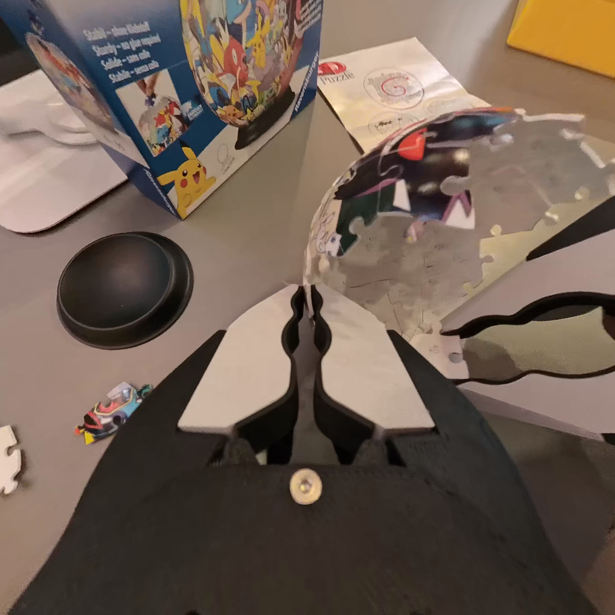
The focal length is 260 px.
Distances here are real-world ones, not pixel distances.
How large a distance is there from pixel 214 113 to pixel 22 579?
286 millimetres

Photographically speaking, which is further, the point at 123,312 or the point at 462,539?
the point at 123,312

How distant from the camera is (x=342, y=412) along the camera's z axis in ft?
0.219

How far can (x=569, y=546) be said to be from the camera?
14.6 cm

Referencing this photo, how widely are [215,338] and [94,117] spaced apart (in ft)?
0.502

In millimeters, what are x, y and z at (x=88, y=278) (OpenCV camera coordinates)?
(-148, -19, 174)

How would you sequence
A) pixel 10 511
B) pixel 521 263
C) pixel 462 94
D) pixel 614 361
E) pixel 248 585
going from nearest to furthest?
1. pixel 248 585
2. pixel 521 263
3. pixel 10 511
4. pixel 614 361
5. pixel 462 94

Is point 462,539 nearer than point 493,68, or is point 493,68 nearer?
point 462,539

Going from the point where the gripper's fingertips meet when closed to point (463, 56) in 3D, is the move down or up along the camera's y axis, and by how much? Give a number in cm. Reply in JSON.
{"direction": "up", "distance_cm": 28.1}

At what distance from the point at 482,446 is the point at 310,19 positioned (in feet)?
0.960

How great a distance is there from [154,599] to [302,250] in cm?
18.9

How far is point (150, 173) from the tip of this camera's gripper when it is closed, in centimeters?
12.7

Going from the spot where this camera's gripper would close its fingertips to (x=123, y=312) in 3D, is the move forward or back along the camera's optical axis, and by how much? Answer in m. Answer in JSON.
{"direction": "forward", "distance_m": 0.025}

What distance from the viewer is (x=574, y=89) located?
288 mm

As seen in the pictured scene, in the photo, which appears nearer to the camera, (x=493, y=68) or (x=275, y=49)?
(x=275, y=49)

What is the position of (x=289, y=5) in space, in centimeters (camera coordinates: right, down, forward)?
(-1.2, -20.7, 17.7)

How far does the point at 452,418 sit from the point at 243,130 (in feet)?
0.780

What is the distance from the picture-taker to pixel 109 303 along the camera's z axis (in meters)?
0.170

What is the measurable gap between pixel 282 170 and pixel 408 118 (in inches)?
5.57

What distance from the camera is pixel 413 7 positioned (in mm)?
330

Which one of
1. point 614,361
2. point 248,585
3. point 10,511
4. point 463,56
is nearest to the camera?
point 248,585

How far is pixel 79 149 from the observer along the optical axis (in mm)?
222

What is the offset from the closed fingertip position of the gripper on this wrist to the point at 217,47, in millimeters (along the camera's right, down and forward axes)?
(-54, -143, 10)

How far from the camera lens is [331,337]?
91 mm

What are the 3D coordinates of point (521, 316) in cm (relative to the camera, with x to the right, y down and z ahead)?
(9.5, 0.4, 11.4)

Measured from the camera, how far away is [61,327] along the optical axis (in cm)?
17.5

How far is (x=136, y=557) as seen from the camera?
4.1cm
